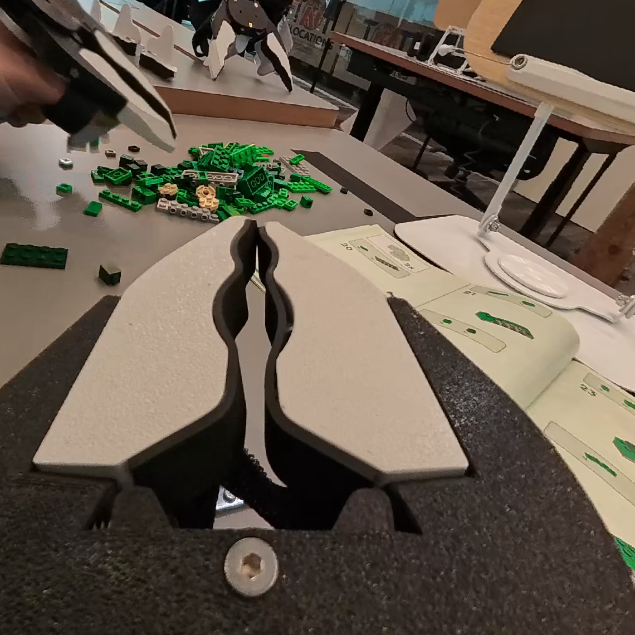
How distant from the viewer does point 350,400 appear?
7.7 cm

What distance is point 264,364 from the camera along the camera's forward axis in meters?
0.237

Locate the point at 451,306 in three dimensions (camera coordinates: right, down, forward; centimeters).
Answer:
(8.9, -1.1, 32.7)

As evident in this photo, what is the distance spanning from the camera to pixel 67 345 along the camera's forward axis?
78 millimetres

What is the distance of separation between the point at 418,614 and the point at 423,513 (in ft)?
0.045

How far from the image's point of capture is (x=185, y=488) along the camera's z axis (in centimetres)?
7.2

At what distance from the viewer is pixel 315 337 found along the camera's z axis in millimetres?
87

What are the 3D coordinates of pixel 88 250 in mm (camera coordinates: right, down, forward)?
(-140, -41, 253)

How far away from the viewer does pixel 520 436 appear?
0.248 ft

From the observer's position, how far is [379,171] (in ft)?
1.932

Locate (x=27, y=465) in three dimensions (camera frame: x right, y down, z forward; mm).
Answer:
(-41, 20, 61)

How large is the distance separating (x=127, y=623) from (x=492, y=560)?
42 mm

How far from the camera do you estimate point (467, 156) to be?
2.328 meters

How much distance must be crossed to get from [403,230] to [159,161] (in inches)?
9.52

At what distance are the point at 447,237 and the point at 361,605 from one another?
44.6 cm

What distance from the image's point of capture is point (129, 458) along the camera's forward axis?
64 millimetres

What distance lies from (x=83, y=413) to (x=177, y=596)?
0.032 meters

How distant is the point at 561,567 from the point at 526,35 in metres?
0.440
